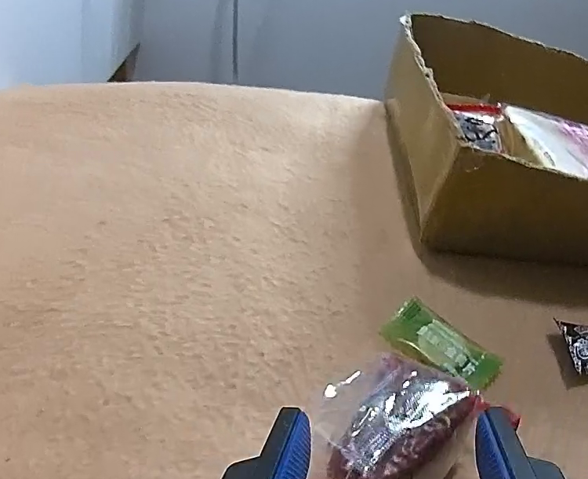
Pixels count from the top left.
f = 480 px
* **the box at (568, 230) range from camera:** 19.8 cm.
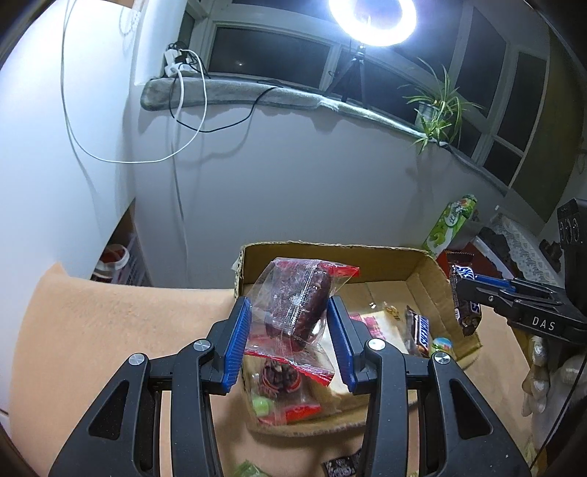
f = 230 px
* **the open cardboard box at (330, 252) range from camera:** 24.4 cm.
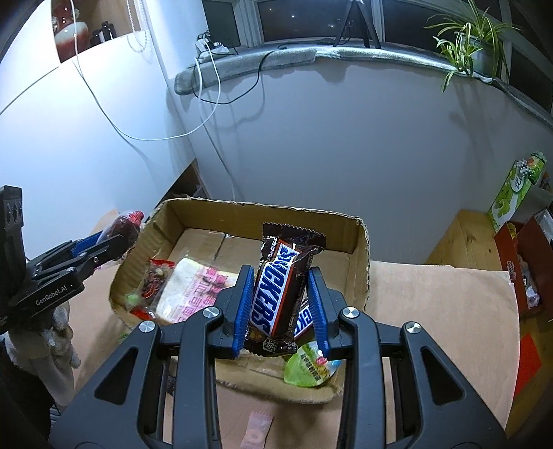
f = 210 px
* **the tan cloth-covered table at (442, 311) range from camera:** 17.1 cm.
